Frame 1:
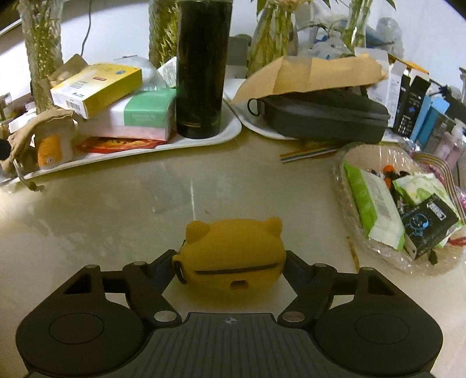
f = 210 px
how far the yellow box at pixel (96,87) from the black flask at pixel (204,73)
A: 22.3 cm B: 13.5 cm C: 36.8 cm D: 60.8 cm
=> B
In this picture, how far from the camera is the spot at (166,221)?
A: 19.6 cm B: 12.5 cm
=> A
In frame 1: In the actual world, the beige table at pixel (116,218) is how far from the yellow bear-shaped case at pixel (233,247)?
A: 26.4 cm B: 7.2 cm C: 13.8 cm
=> C
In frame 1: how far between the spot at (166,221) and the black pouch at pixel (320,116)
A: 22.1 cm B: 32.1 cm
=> A
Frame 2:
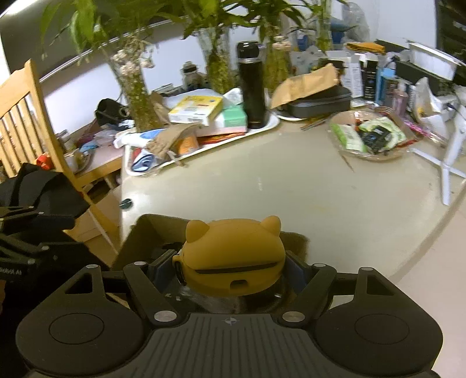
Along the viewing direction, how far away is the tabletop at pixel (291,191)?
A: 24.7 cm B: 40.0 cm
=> B
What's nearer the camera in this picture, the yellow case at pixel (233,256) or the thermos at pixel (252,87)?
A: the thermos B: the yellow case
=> B
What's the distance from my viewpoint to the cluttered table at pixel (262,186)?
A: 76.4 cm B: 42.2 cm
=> B
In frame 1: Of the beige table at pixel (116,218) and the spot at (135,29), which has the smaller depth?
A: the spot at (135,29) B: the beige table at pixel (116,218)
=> B
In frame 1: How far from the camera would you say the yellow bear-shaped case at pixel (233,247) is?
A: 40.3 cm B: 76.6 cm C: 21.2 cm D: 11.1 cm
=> D
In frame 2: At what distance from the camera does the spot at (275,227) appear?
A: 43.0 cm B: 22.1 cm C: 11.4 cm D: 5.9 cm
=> C
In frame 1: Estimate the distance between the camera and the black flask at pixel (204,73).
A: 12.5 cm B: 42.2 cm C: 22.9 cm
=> C
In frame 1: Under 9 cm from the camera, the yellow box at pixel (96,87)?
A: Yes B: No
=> B
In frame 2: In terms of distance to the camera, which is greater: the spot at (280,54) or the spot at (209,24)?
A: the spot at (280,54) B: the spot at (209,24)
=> A
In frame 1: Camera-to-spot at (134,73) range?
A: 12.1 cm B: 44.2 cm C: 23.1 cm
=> C
